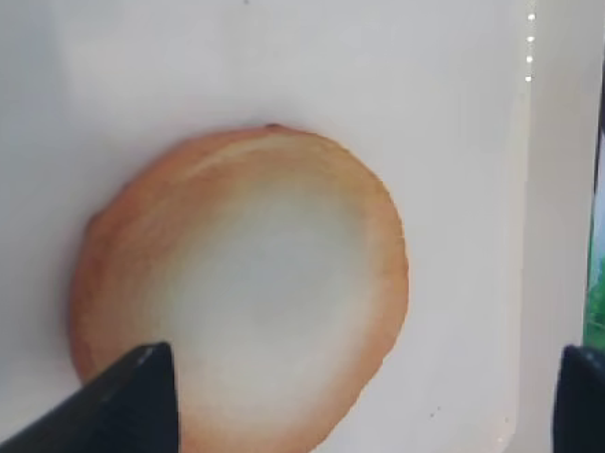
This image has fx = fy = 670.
How much approach distance remains between the fingertips and the bun? (Unit: mm) Answer in JSON.
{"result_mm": 54}
Tell me the sideways distance I'd have to cover to line up with the bun. (Unit: mm) Answer in JSON. Use signs: + is right.
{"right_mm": -28}
